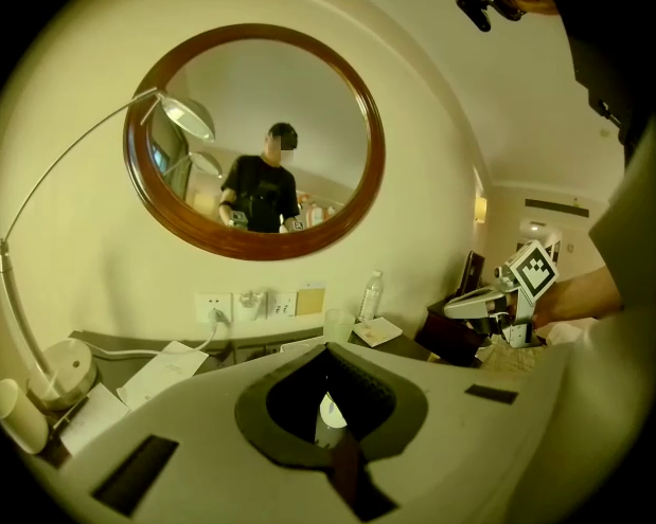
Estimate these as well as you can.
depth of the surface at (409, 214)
73.0 centimetres
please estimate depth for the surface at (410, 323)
103.2 centimetres
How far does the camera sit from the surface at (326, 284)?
54.7 centimetres
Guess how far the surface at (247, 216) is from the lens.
35.9 centimetres
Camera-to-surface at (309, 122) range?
38.3 centimetres
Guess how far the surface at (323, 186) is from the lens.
45.5 centimetres
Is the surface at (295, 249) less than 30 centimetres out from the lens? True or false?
false
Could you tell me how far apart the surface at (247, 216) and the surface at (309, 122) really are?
33.5 centimetres
